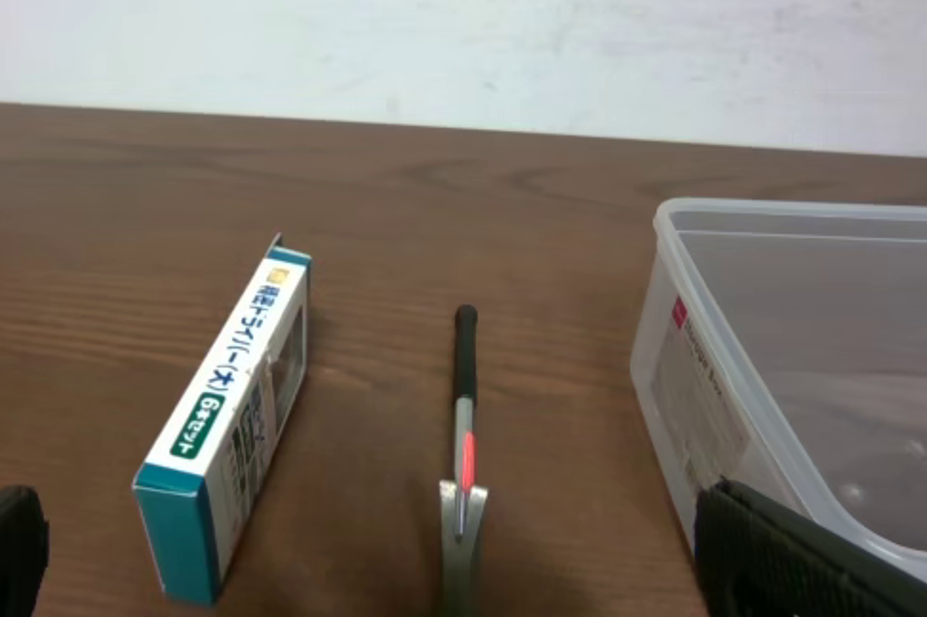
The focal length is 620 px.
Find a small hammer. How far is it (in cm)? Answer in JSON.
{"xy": [463, 456], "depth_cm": 26.3}
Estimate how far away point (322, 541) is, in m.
0.261
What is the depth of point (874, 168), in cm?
54.3
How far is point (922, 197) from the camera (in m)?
0.504
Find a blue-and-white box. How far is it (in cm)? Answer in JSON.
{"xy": [231, 419], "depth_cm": 21.6}
